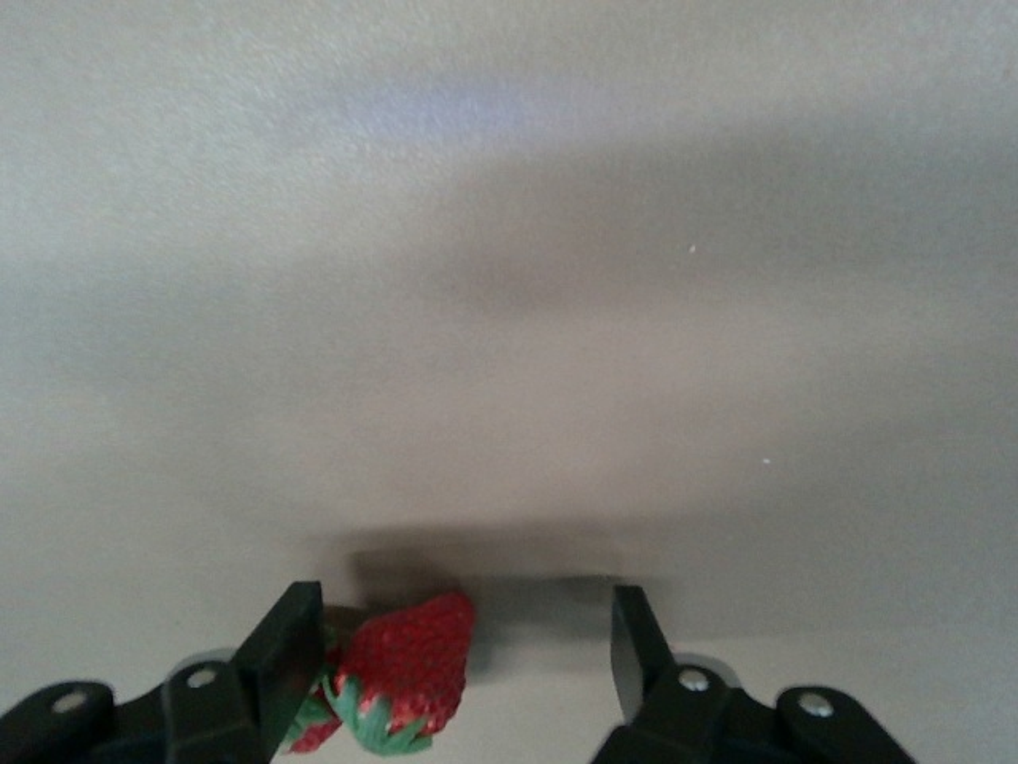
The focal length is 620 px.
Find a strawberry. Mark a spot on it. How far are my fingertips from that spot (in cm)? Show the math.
Where the fingertips would meet: pixel (472, 608), depth ≈ 16.4 cm
Strawberry: pixel (401, 677), depth ≈ 13.8 cm
Ahead = object depth − fingertip depth = 13.8 − 16.4 = -2.6 cm
Right of the fingertips ≈ -1.4 cm
Down from the fingertips ≈ 0.6 cm
Straight-line distance = √(ahead² + right² + down²) = √((-2.6)² + (-1.4)² + 0.6²) = 3.0 cm
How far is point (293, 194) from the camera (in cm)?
12.9
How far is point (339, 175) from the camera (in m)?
0.13
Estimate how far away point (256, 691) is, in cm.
11.5
